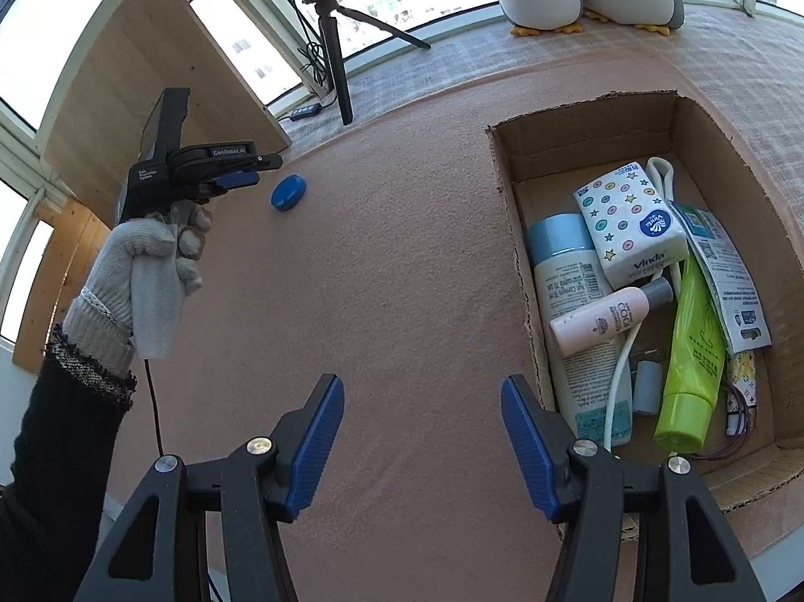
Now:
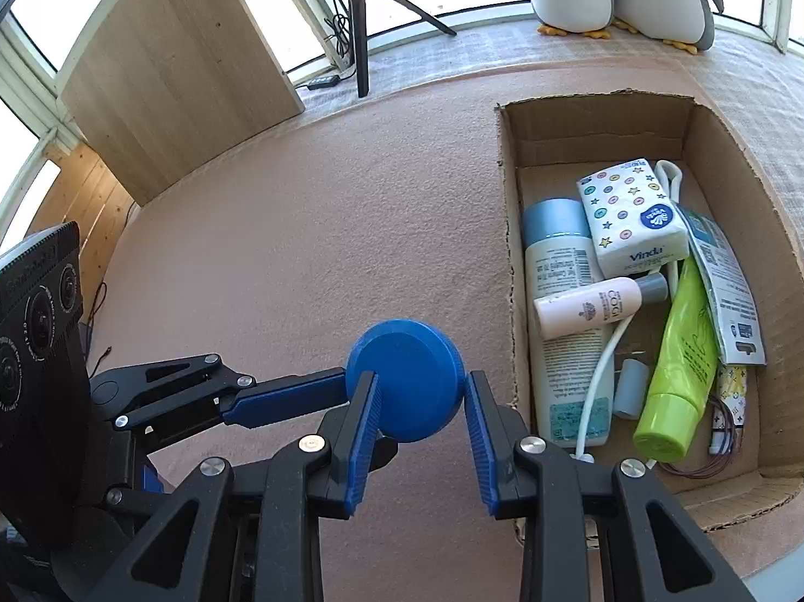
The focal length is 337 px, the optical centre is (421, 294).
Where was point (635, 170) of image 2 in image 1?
[629, 176]
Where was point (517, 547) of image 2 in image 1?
[559, 545]
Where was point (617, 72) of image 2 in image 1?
[595, 68]
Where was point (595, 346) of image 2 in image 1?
[610, 354]
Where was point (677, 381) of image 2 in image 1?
[689, 379]
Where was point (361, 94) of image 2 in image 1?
[346, 122]
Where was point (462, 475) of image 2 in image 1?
[500, 487]
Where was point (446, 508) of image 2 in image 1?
[490, 518]
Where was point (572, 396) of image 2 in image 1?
[594, 403]
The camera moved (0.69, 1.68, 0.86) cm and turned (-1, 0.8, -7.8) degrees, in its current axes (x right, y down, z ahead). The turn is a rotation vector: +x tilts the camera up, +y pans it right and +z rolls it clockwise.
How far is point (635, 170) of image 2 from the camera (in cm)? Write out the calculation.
Same point in image 1: (629, 176)
Lens distortion: too large to triangulate
Depth ≈ 16.7 cm
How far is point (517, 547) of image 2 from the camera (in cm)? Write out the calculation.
Same point in image 1: (559, 545)
Lens distortion: too large to triangulate
Depth ≈ 14.7 cm
